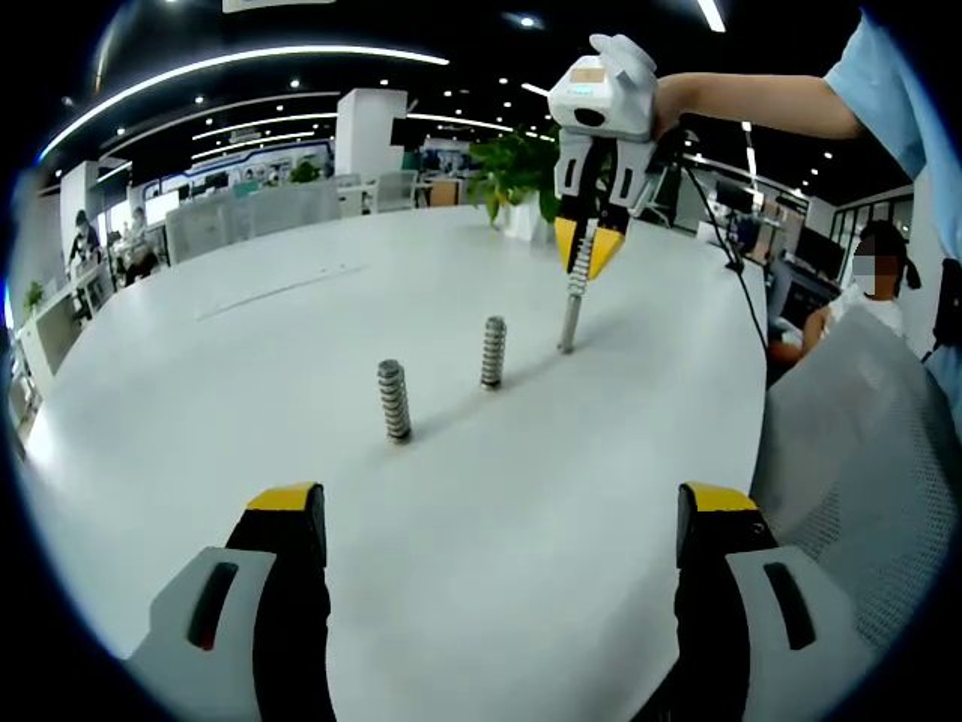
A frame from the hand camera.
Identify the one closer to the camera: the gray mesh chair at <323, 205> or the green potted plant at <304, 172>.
the gray mesh chair
